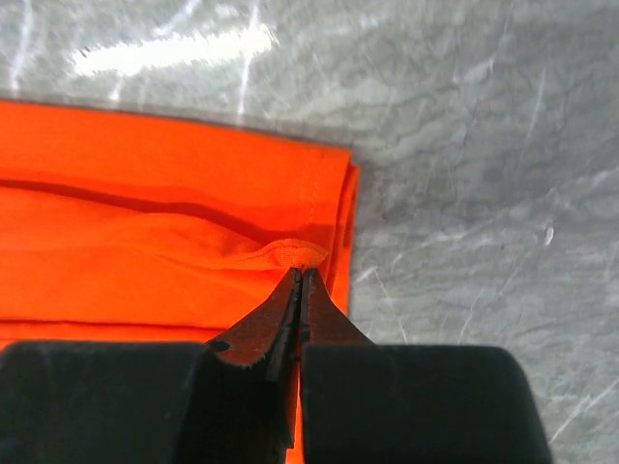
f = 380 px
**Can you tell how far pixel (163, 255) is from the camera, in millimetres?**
About 192 millimetres.

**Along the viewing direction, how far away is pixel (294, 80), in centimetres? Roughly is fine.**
Its depth is about 16 centimetres.

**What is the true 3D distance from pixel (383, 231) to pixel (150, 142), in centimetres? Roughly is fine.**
Roughly 12 centimetres in a straight line.

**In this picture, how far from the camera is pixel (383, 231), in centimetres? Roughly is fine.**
19 centimetres or so.

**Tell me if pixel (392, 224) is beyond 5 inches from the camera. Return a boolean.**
true

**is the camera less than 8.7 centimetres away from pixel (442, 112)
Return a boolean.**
false

